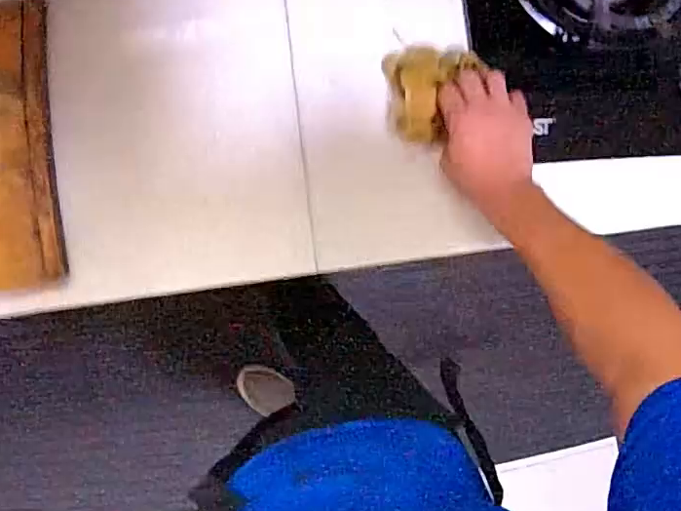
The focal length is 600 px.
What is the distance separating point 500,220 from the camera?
1.747ft

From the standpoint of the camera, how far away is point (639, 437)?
0.968 ft

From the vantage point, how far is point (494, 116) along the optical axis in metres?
0.566

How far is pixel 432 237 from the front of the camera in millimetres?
656

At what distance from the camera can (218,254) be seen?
627 millimetres

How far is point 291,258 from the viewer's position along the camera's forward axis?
0.640m
